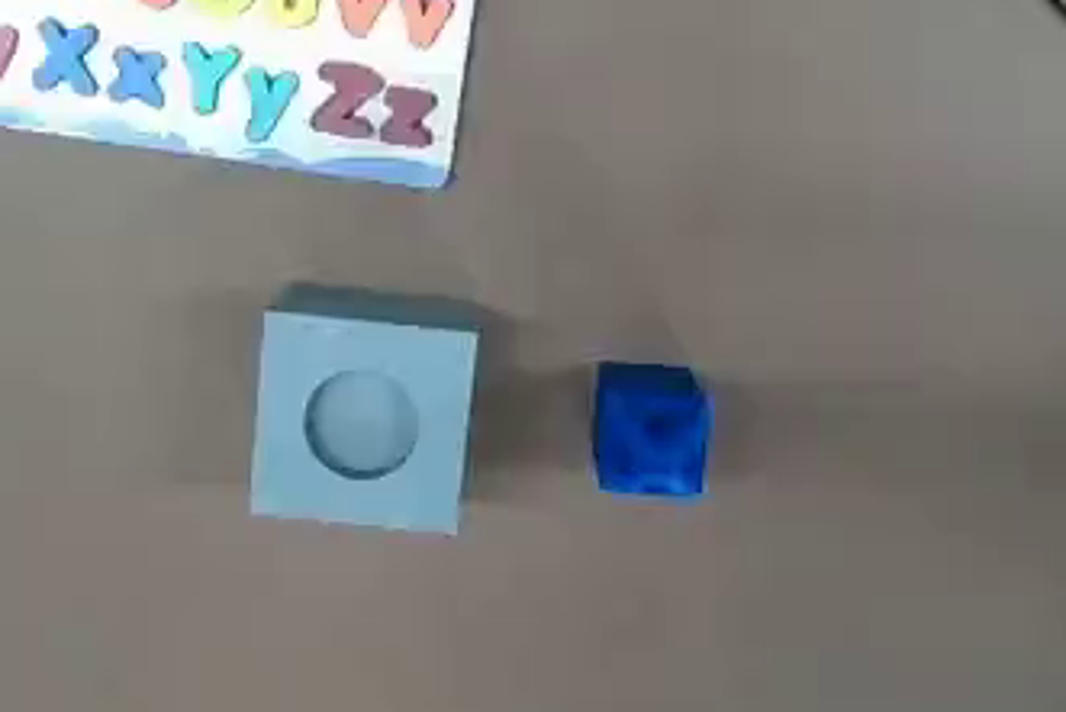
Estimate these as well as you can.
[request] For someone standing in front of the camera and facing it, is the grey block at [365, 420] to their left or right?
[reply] right
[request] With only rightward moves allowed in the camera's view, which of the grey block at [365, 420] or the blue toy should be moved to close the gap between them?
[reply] the grey block
